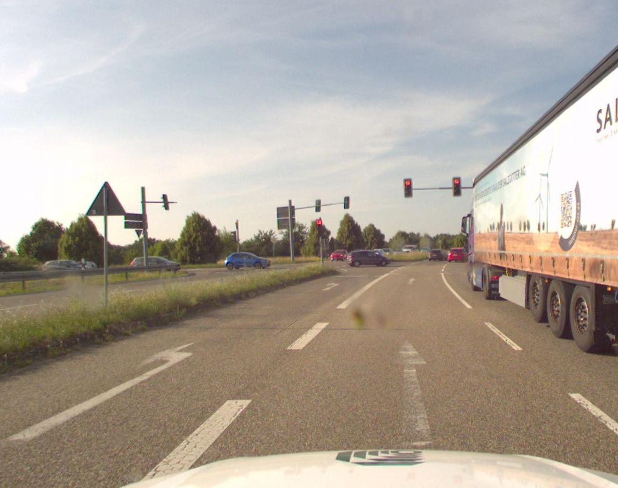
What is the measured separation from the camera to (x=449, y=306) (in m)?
13.9

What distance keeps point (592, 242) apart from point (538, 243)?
9.01 ft

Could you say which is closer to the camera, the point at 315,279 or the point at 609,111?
the point at 609,111

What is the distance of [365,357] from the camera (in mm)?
7393

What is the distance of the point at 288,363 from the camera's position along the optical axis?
23.9ft

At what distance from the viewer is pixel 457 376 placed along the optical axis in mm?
6099

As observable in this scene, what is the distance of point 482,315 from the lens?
1183 centimetres

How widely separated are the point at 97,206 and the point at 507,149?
30.8ft

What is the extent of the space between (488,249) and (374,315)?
4620 mm

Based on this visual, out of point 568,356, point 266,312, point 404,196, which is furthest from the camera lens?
point 404,196

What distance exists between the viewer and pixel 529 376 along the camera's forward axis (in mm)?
5892

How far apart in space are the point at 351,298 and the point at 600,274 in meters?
11.0

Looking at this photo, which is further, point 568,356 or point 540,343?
point 540,343

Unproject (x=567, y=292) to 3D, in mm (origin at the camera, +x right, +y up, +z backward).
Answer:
(4282, -798, -8209)

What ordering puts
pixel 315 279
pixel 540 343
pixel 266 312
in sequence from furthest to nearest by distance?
pixel 315 279 > pixel 266 312 > pixel 540 343

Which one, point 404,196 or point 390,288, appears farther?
point 404,196

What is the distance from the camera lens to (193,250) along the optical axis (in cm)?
7458

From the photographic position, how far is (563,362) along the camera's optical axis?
6665 mm

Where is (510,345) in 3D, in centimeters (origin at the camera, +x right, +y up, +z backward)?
(321, -159, -796)

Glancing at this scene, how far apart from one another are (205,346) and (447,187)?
107 feet

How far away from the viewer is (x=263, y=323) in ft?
37.8

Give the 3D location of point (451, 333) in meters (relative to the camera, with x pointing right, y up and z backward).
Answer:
(2.63, -1.62, -9.32)

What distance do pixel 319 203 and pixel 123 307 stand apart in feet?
165
